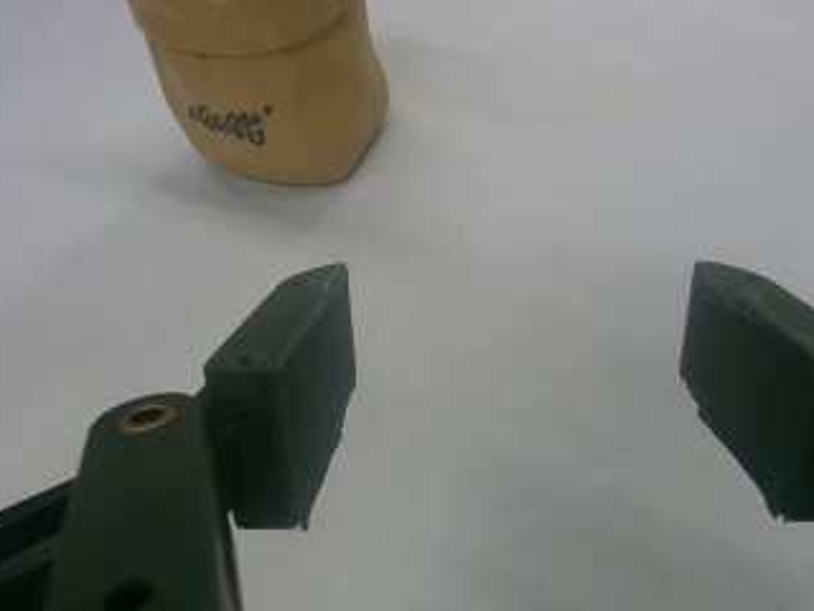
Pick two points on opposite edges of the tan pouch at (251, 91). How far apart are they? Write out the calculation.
Physical size ≈ 8.2 cm
Edges: (164, 91), (387, 91)
Size in pixels = 387 - 164 = 223 px
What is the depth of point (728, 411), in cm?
8.9
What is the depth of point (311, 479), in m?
0.079
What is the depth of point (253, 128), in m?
0.197
